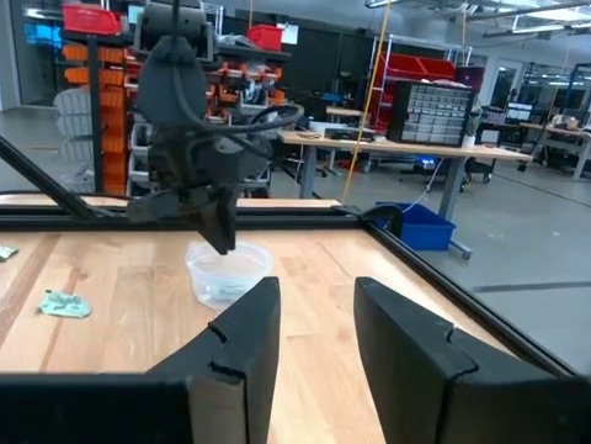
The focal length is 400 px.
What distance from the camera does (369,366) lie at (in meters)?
0.093

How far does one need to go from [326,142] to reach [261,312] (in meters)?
2.300

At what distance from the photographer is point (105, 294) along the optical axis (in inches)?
18.43

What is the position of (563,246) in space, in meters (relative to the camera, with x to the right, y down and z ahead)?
(2.176, 0.196, 3.316)

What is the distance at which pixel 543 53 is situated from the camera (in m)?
5.158

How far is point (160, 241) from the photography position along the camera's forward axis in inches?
24.62

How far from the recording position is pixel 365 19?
4631 mm

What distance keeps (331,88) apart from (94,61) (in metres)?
2.619

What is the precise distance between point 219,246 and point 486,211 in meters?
4.032

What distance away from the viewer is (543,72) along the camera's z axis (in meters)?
5.215

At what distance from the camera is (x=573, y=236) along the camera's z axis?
3.585 meters

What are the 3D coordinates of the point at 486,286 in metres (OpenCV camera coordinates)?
(1.160, 0.394, 2.461)

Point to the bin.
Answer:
(229, 271)

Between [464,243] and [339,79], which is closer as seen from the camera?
[464,243]

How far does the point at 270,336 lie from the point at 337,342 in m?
0.380

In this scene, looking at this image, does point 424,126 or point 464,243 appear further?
point 464,243

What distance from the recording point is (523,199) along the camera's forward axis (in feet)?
15.182

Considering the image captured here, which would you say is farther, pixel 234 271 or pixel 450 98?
pixel 450 98
